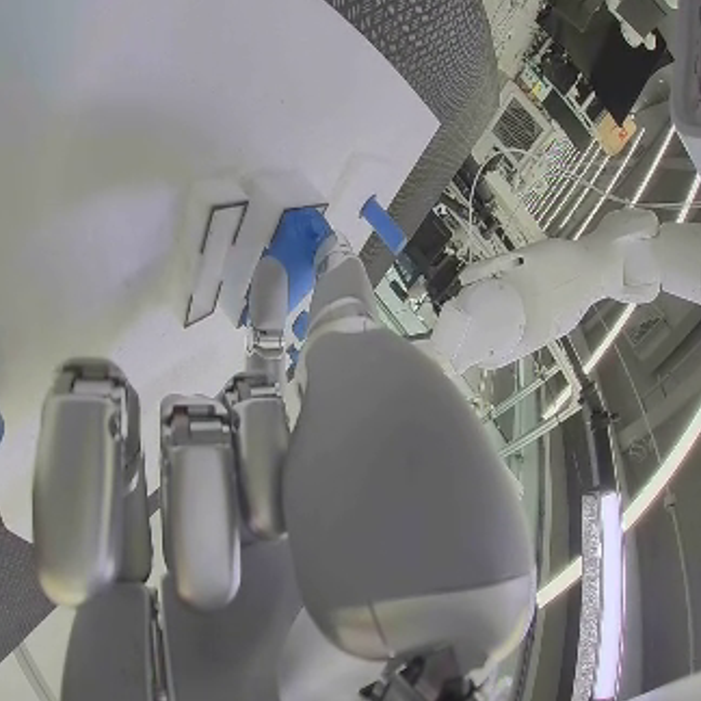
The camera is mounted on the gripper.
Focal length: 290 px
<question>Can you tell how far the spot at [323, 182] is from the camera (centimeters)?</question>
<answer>16.5 cm</answer>
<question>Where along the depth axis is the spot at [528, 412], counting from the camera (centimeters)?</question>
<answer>259.4 cm</answer>
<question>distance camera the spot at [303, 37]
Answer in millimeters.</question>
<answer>83 mm</answer>
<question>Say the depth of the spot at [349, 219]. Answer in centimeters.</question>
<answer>23.9 cm</answer>
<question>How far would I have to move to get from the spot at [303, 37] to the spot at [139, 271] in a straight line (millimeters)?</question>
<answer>94 mm</answer>
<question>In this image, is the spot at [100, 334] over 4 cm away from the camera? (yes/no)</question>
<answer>yes</answer>
